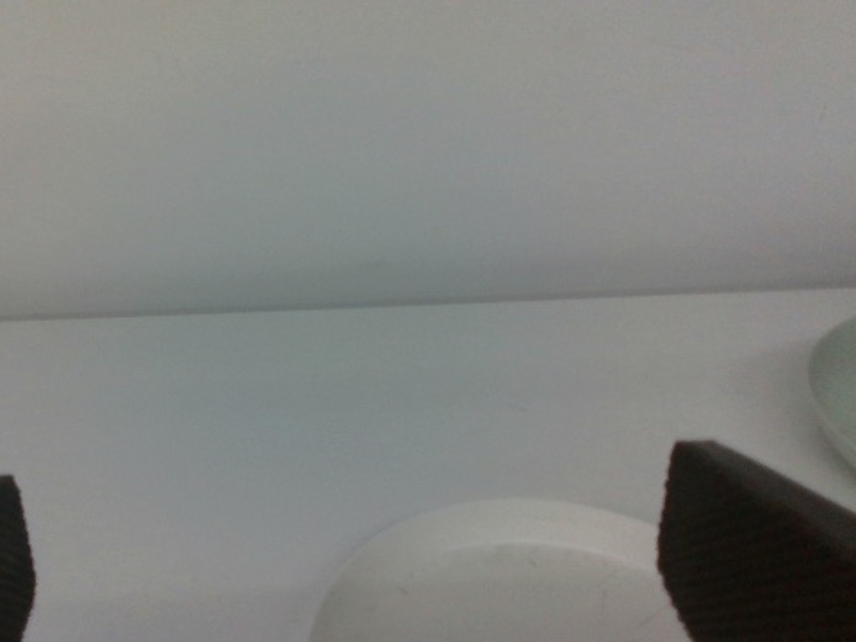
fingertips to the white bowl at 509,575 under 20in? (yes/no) yes
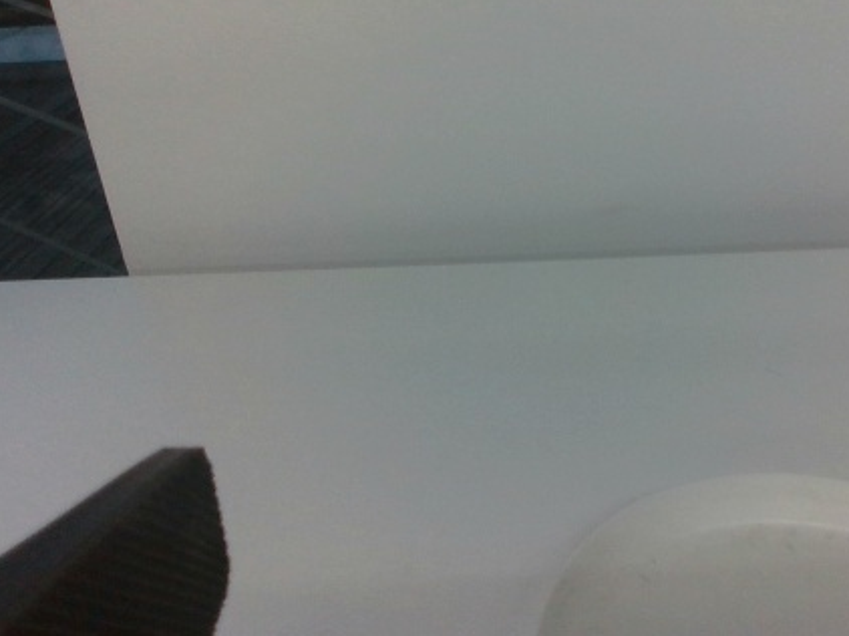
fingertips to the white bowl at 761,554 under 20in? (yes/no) yes
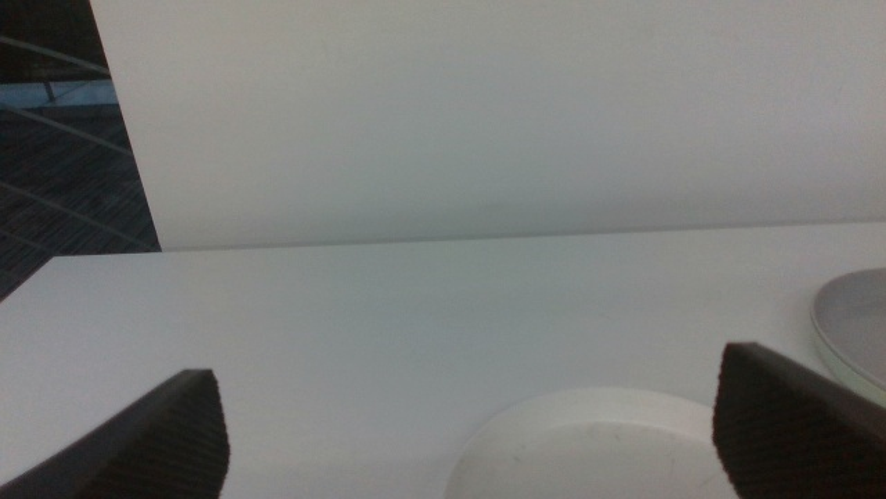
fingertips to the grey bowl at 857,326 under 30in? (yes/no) yes
